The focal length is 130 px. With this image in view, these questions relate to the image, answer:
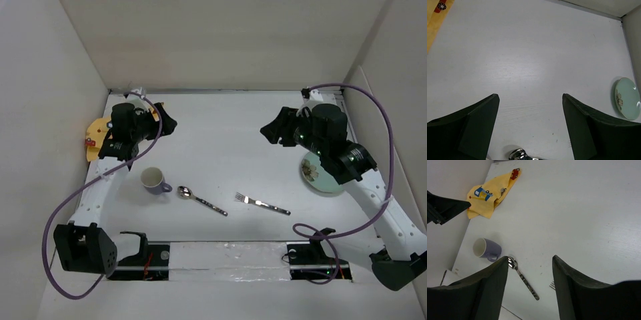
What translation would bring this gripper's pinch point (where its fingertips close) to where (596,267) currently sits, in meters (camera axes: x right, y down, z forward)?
(0.194, 0.062, 0.255)

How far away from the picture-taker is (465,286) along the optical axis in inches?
2.57

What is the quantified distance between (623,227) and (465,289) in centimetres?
45.1

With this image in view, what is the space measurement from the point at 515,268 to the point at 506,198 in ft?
1.169

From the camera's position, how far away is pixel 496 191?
2.230 feet

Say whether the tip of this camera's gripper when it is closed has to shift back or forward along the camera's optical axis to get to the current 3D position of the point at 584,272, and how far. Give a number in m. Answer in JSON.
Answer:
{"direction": "forward", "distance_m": 0.268}

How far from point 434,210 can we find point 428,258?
0.507 metres

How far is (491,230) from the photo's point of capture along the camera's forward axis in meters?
0.670

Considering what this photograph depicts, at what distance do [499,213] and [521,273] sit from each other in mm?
331

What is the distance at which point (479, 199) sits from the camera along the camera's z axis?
0.699 m

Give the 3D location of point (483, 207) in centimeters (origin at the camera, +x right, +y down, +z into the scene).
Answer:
(-27.5, -17.9, 71.0)

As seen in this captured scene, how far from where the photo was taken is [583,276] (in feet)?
0.283

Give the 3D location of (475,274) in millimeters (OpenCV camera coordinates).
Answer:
(-41, 23, 91)

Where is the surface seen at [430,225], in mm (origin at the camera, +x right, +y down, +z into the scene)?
(-516, -78, 645)

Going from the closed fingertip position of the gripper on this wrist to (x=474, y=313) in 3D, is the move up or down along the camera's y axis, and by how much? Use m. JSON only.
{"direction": "down", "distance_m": 0.019}

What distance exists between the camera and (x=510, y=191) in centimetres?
66.8

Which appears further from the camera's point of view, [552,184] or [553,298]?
[552,184]

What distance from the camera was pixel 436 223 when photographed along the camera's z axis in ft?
1.092

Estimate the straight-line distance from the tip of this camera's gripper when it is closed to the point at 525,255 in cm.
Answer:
39.1

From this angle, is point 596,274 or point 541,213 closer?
point 596,274

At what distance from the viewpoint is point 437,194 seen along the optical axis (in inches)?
25.24

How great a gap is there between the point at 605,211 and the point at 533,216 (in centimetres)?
26.9

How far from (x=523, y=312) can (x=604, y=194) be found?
0.506 m

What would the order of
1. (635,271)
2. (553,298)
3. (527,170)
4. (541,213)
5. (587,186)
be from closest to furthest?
(635,271), (553,298), (587,186), (541,213), (527,170)

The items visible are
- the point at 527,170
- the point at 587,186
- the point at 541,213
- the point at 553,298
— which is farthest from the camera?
the point at 527,170

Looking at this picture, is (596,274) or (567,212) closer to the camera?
(596,274)

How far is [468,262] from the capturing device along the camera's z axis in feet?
2.289
